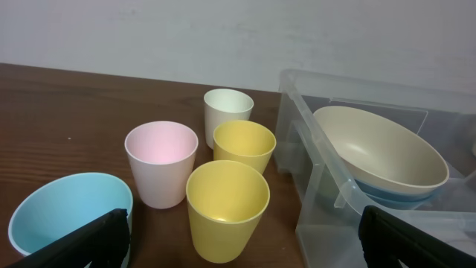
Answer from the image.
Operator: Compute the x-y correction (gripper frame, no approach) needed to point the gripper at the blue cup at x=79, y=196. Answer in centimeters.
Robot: left 13.9 / down 6.8
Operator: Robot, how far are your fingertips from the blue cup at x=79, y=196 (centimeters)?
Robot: 18.0
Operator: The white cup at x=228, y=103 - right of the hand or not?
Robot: no
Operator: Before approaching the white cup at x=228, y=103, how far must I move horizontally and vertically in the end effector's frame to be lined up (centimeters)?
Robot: left 1.8 / down 5.5
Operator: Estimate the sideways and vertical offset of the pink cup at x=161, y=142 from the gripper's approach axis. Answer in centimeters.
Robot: left 9.6 / down 6.6
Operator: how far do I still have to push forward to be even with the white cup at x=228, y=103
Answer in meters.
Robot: 0.301
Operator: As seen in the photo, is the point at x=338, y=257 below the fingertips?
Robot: yes
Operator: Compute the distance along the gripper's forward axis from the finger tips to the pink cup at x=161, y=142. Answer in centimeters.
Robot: 18.9
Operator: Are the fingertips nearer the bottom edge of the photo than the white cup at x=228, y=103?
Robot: yes
